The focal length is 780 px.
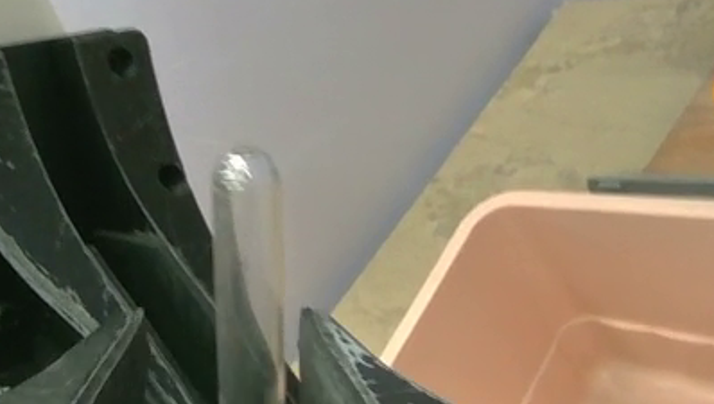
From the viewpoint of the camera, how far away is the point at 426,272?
28.13 inches

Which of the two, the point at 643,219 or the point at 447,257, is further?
the point at 447,257

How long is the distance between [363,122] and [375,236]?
0.376ft

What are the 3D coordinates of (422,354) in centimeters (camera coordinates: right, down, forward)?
(3.5, 8.6, 46.3)

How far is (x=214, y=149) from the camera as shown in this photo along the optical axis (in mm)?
674

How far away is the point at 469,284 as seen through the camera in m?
0.48

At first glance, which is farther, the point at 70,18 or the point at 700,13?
the point at 700,13

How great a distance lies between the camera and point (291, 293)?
745 mm

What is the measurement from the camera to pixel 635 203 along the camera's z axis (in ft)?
1.40

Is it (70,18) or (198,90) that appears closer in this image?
(70,18)

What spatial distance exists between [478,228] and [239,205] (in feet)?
1.20

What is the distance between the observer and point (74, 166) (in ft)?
0.60

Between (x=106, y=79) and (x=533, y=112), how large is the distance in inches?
25.40

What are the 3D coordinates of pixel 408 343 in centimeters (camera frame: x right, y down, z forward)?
(2.6, 7.9, 45.6)

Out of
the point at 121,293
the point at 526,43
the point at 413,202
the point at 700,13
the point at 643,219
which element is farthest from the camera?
the point at 526,43

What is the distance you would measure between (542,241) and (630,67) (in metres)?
0.32

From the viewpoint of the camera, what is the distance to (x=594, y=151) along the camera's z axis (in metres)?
0.70

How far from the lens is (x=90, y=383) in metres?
0.10

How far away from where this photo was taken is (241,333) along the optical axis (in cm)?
14.2

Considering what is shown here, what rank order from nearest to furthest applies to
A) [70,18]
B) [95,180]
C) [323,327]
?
[323,327] → [95,180] → [70,18]

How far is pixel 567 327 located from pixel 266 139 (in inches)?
12.07

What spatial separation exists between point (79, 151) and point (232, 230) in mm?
68

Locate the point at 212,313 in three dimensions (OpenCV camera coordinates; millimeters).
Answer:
(-31, 24, 166)
